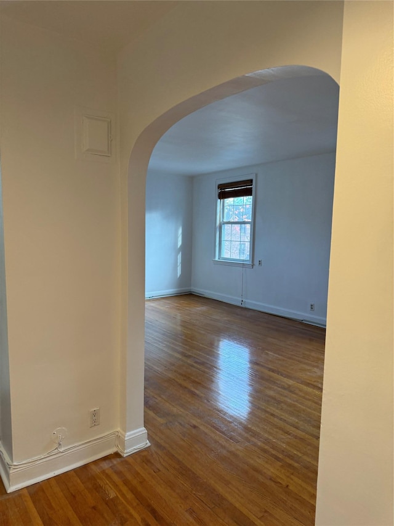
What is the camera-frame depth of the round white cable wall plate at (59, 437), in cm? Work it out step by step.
Opposite edges: (60, 427), (60, 444)
Physical size across the line of sight ≈ 10.4 cm
Apparent size = 444 - 427 = 17 px
Focal length ≈ 350 px
Distance = focal length * physical size / apparent size = 350 * 10.4 / 17 = 214.1 cm
